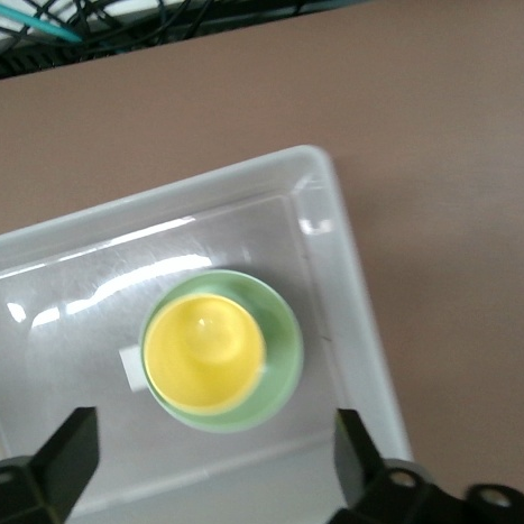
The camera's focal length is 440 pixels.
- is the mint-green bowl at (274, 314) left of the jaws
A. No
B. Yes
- A
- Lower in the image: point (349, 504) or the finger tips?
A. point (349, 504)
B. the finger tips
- A
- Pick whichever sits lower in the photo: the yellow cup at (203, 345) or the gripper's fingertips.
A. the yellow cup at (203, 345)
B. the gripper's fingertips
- B
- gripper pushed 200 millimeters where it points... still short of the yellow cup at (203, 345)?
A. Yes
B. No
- B
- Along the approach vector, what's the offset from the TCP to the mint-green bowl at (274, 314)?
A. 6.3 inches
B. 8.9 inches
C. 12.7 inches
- A
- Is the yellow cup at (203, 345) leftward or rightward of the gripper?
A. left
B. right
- A
